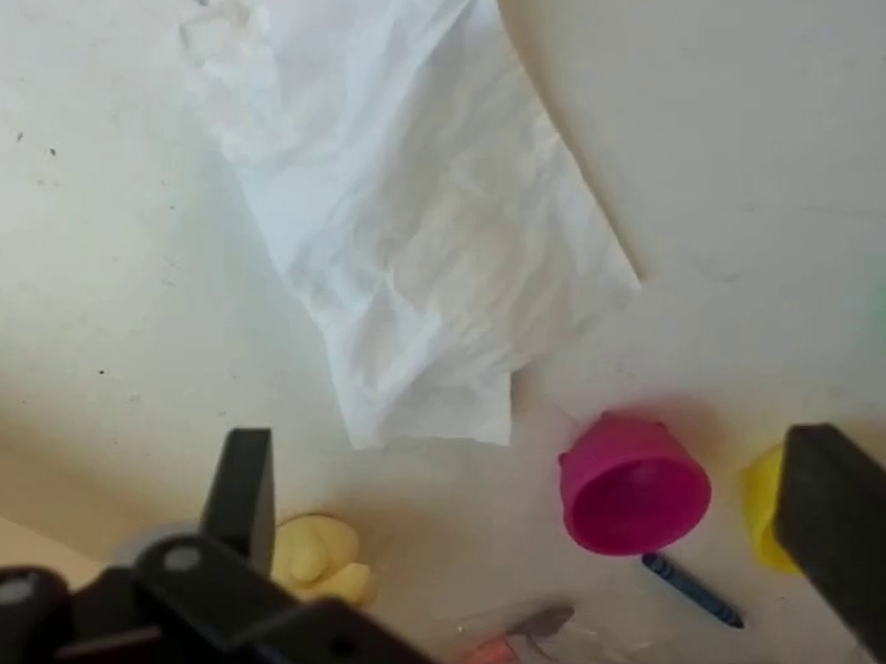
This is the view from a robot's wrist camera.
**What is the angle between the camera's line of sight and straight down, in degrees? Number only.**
37

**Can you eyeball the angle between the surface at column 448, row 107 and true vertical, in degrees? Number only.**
58

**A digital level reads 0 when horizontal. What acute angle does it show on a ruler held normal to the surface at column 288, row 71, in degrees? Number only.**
57

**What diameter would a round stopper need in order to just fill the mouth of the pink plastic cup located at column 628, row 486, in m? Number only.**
0.06

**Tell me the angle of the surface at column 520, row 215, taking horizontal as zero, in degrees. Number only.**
17

